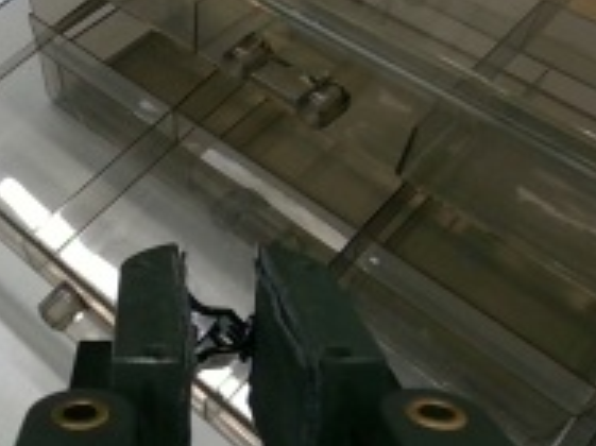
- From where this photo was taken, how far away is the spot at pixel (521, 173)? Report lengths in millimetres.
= 167
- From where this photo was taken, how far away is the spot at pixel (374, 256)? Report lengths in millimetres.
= 216
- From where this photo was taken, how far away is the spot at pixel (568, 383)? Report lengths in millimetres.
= 198
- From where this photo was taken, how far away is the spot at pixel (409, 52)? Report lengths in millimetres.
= 172
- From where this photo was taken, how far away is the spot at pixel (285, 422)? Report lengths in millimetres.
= 84
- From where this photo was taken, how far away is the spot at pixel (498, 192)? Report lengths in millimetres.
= 175
